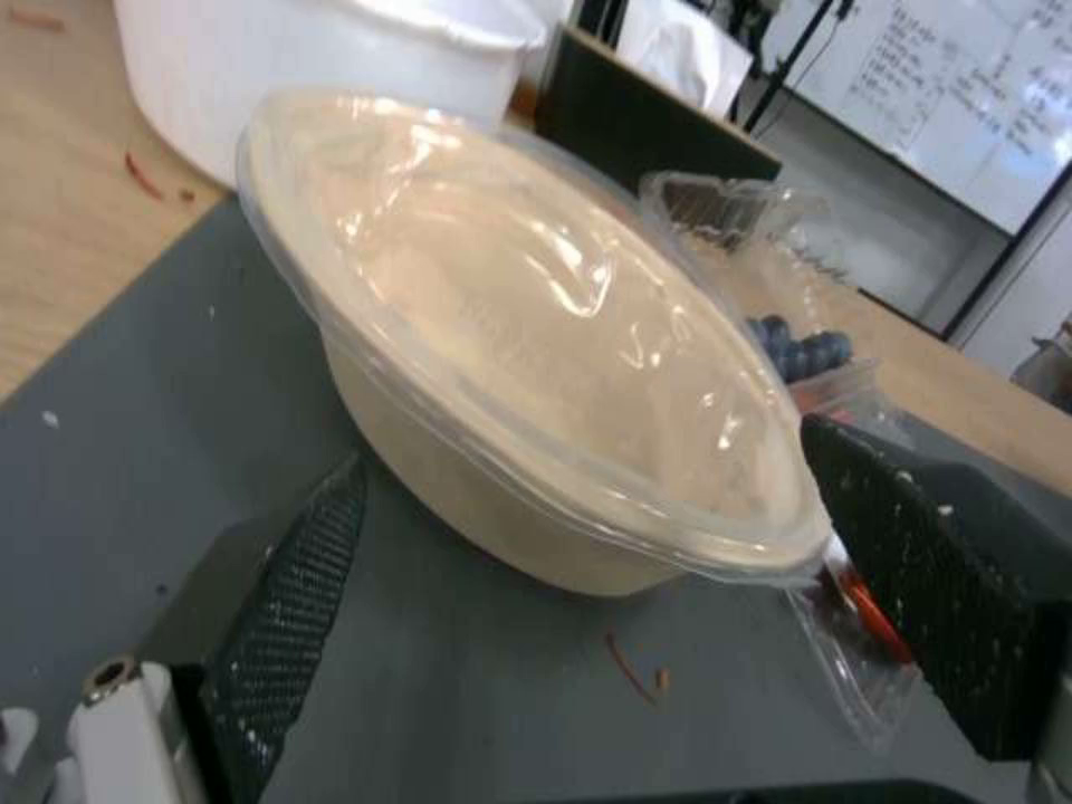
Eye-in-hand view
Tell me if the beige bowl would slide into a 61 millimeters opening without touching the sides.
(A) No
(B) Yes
(A)
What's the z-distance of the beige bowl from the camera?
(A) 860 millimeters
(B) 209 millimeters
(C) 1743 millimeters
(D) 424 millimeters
(B)
